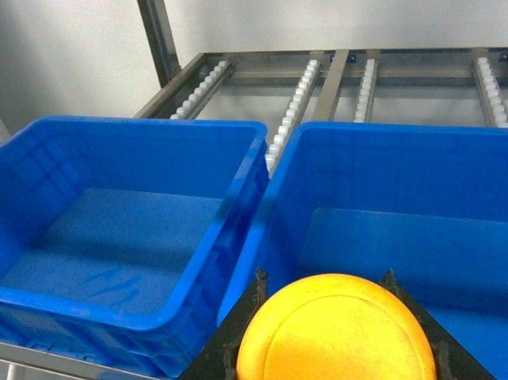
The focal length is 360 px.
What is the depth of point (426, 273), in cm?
49.3
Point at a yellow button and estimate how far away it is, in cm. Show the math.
Position in the image: (333, 345)
Endpoints: (242, 343), (428, 343)
Size in the image = 428 - 242 = 186 px
Physical size ~ 3.5 cm
Depth = focal length * physical size / size in the image = 360 * 3.5 / 186 = 6.8 cm
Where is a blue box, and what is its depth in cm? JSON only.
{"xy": [460, 208], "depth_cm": 52.9}
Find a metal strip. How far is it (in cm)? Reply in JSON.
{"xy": [326, 103], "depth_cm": 82.2}
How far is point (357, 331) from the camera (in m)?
0.068
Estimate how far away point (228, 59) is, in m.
1.104
